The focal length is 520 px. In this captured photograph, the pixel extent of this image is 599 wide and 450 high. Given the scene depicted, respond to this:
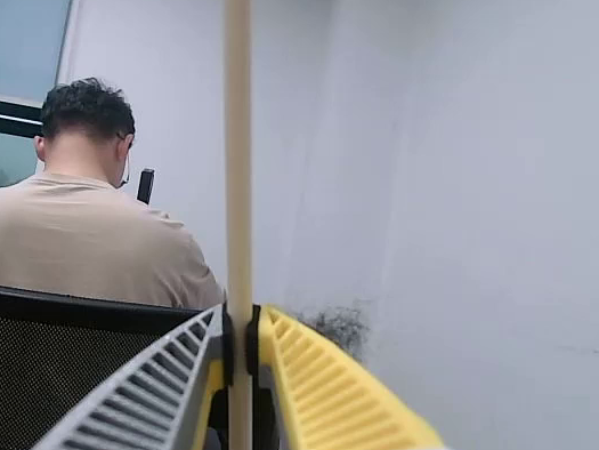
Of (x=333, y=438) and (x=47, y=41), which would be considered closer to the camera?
(x=333, y=438)

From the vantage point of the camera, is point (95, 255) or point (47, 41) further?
point (47, 41)

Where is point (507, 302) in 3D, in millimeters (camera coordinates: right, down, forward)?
(429, 160, 1109)

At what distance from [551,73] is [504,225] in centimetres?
34.4

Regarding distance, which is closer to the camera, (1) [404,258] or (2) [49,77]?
(1) [404,258]

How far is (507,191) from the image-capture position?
1.186 meters

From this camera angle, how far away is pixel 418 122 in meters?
1.540

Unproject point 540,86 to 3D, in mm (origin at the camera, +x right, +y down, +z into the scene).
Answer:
(529, -306, 1183)

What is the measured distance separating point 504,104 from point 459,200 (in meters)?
0.247

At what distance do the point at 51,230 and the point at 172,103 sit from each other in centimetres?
160.0

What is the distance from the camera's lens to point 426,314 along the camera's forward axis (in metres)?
1.311

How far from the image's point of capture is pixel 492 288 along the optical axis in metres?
1.152

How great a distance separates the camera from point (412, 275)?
1.394 metres

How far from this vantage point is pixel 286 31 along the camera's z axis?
2095 mm

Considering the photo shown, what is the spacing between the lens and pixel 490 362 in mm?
1105

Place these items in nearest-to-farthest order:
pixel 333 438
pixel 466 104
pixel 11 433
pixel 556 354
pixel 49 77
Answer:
pixel 333 438 < pixel 11 433 < pixel 556 354 < pixel 466 104 < pixel 49 77

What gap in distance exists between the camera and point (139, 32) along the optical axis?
227.9 cm

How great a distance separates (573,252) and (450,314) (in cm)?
32.2

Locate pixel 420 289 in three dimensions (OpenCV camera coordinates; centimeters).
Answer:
(30.9, 16.5, 135.3)

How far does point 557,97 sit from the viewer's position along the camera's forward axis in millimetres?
1136

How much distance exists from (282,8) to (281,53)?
7.30 inches

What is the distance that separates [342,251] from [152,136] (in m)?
1.062

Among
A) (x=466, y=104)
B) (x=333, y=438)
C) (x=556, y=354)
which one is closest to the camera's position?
(x=333, y=438)
